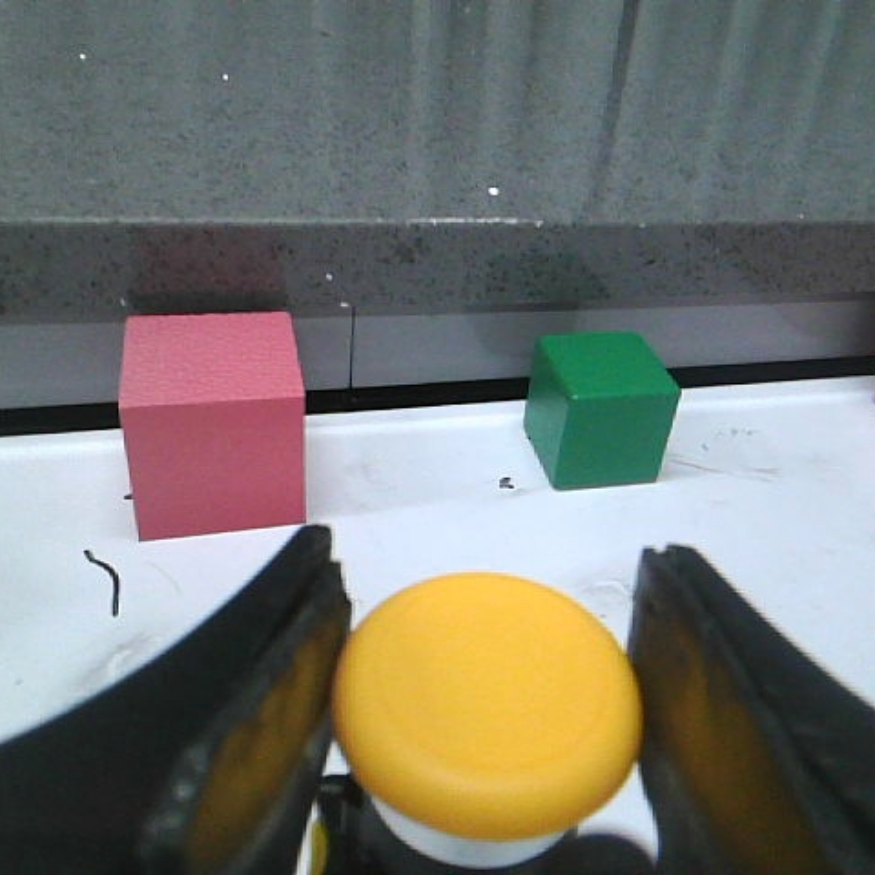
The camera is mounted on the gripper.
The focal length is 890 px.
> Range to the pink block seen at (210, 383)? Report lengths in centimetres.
30.9 centimetres from the camera.
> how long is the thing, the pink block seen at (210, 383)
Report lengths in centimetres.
My estimate is 8.1 centimetres.
